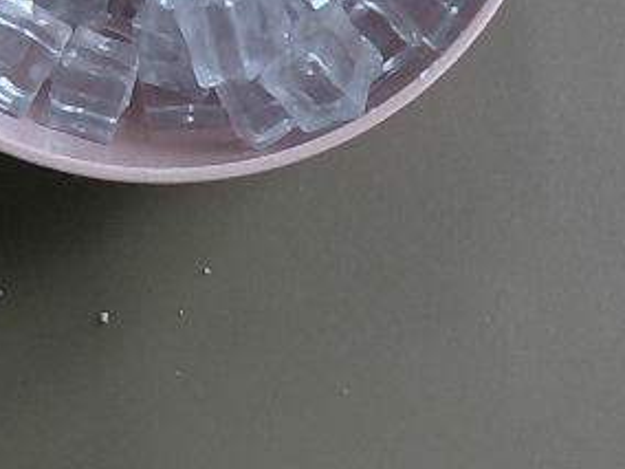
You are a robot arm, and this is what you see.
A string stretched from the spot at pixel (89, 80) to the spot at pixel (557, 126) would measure 157 mm.
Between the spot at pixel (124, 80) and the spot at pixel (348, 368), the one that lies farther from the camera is the spot at pixel (348, 368).
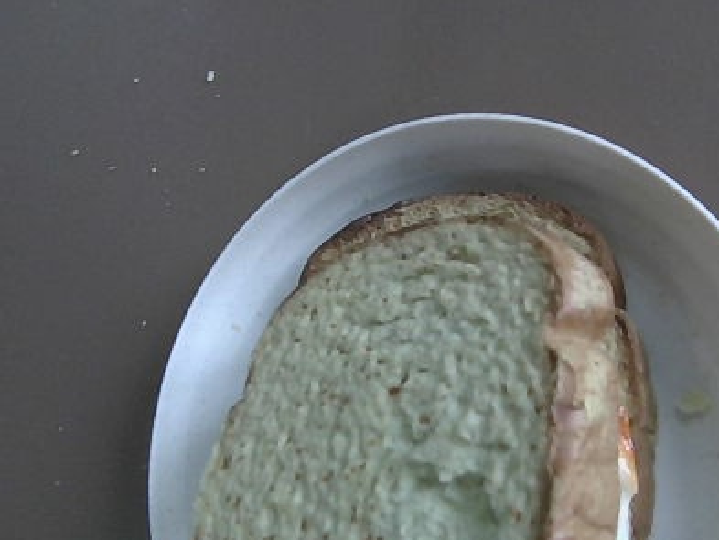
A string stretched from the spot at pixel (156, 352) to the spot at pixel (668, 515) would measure 198 mm.
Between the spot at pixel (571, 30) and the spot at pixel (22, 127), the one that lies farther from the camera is the spot at pixel (22, 127).
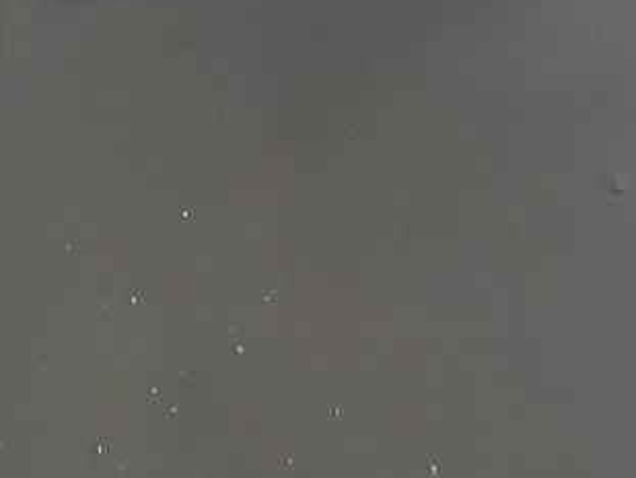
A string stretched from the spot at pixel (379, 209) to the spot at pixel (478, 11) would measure 80 mm.
